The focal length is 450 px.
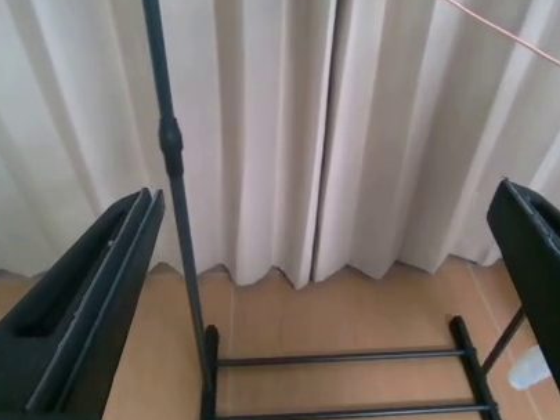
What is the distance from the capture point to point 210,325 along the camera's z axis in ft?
4.41

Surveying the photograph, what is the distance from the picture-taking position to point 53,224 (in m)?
1.30

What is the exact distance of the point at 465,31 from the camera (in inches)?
39.37

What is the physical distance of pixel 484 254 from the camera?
1477 millimetres

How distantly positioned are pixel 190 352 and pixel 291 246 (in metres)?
0.42

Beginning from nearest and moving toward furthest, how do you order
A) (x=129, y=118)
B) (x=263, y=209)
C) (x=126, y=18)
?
(x=126, y=18), (x=129, y=118), (x=263, y=209)

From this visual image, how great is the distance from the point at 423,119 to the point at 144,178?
0.74 m

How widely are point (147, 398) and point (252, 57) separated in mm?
907

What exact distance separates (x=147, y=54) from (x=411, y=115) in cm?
60.3

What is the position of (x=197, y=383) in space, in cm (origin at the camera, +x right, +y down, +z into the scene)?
(-22.6, 47.4, 123.5)

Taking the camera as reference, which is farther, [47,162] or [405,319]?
[405,319]

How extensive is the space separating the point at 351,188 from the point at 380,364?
511 millimetres

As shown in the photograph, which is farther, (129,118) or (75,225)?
(75,225)

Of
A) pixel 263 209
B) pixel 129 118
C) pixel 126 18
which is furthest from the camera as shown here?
pixel 263 209

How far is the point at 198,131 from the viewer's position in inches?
42.95

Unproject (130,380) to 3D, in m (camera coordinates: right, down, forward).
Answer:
(-0.407, 0.466, 1.237)

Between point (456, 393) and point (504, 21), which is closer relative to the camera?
point (504, 21)

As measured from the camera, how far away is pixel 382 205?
128.3cm

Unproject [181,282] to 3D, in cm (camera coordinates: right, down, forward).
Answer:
(-31.9, 23.6, 148.6)

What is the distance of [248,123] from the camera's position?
105.3 centimetres

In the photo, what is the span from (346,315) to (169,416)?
58.4cm

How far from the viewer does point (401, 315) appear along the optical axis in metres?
1.41

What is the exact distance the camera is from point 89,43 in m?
0.96
